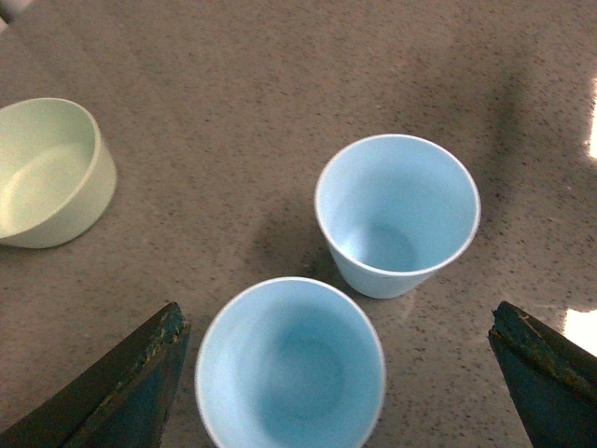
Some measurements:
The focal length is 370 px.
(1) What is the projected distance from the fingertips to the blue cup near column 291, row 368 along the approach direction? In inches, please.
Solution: 3.0
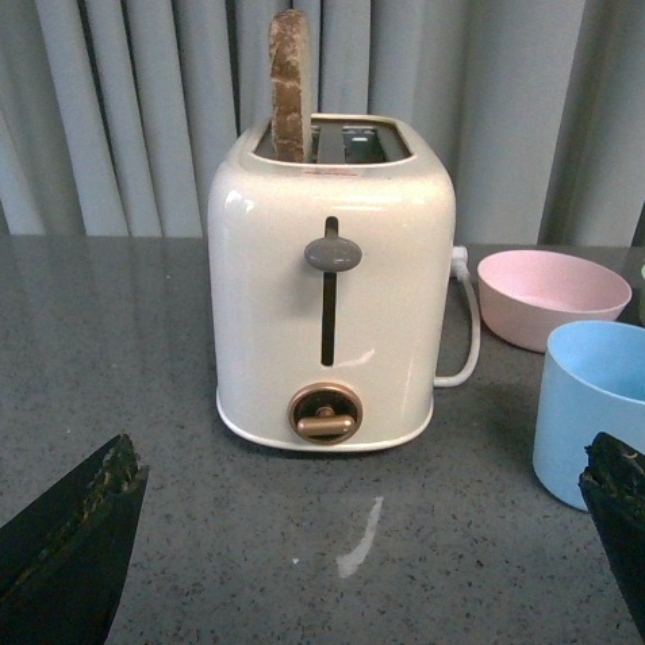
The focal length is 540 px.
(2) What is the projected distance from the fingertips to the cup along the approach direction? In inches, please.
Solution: 6.7
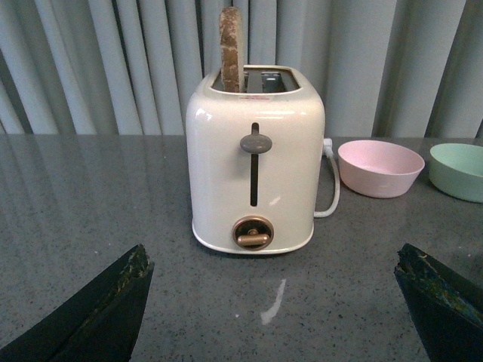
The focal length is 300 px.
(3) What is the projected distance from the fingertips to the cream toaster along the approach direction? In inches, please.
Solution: 5.3
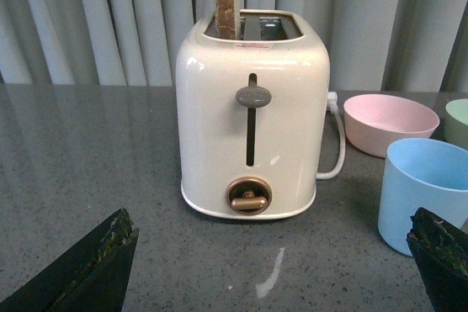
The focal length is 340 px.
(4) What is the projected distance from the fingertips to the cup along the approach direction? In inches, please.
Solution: 6.7
